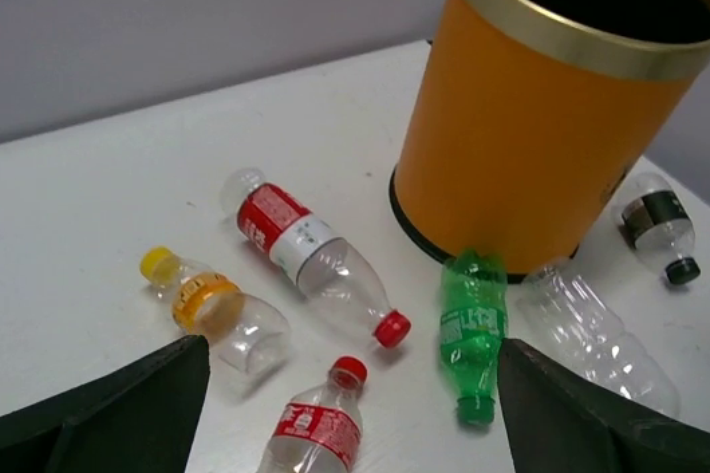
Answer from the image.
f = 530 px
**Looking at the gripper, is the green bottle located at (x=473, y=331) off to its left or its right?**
right

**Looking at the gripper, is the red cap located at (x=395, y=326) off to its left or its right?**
right

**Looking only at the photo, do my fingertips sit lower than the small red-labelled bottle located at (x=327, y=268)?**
yes

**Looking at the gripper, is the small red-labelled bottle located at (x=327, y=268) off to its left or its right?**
left

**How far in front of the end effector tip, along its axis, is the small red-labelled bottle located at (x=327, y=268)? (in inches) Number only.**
9.0

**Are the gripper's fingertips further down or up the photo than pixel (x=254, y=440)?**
up

